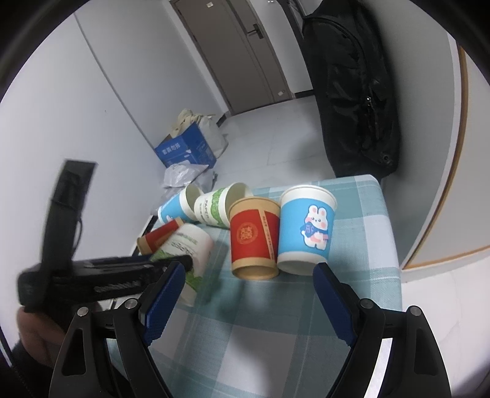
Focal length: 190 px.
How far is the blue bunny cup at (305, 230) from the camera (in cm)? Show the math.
Physical size ≈ 5.3 cm
Opposite edges: (279, 229), (332, 231)
Size in the image = √((332 − 279)² + (231 − 229)²) = 53 px
Distance from the camera = focal length × physical size / size in the image = 190 × 5.3 / 53 = 19.0 cm
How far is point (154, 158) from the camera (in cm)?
115.2
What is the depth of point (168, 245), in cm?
18.7
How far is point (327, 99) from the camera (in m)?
0.28
